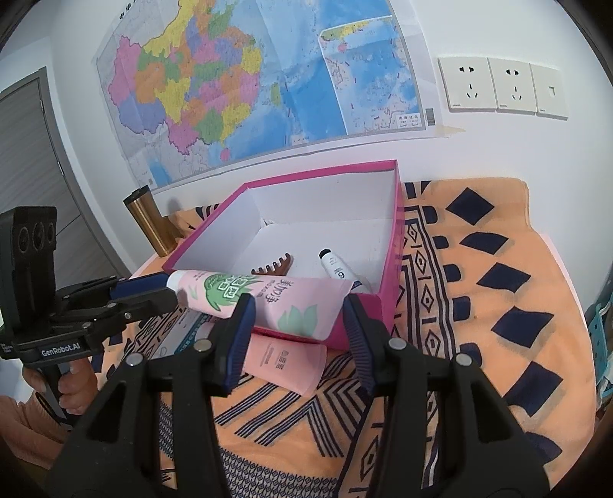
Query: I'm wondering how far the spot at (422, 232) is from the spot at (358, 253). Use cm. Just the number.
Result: 11.5
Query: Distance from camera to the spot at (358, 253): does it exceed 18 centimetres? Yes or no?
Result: Yes.
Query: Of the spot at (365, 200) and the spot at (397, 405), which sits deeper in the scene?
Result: spot at (365, 200)
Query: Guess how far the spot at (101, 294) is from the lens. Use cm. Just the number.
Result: 15.2
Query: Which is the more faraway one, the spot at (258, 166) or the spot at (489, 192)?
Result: spot at (258, 166)
